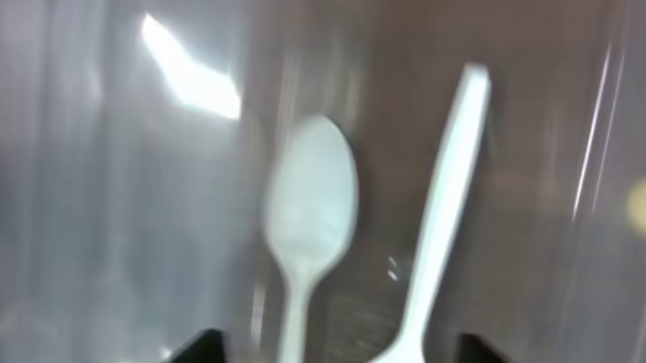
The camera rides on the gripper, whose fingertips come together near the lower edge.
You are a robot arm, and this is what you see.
What's the camera's distance to the spoon at (310, 209)? Answer in a sentence. The camera is 19.1 cm from the spoon at (310, 209).
Horizontally speaking, is the spoon at (310, 209) right of the tool tip? Write 1 for yes and 0 for no. 0
